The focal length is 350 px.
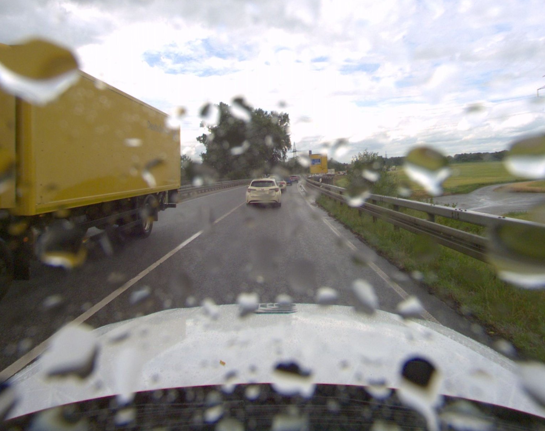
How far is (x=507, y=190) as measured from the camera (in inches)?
2494

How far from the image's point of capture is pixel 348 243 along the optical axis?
8.02 meters

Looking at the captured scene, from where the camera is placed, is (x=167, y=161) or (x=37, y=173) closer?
(x=37, y=173)

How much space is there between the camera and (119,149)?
22.7ft

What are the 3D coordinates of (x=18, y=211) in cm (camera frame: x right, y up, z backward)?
(-338, 6, -457)

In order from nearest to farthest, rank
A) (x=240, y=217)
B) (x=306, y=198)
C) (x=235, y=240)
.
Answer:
(x=235, y=240) → (x=240, y=217) → (x=306, y=198)

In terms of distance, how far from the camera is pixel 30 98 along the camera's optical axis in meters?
4.77

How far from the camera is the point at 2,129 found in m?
4.73

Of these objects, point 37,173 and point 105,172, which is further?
point 105,172

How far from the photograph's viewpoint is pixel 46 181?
5.07 meters

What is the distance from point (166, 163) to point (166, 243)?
2765 millimetres

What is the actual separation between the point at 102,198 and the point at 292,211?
9611 mm

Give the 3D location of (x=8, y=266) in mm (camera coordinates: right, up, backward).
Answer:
(-3352, -631, -4438)

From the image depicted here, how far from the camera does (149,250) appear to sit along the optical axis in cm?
729

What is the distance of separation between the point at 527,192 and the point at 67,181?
7294 centimetres

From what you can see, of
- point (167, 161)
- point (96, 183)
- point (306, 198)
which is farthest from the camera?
point (306, 198)

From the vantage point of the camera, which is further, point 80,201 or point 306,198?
point 306,198

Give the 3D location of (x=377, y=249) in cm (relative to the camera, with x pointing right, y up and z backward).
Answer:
(215, -67, -734)

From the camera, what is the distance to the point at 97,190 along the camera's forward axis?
6.10m

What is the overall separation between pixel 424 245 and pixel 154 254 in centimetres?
527

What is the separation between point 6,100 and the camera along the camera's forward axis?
4281 mm

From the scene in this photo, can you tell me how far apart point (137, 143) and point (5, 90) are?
3482mm

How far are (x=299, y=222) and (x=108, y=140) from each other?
21.9ft
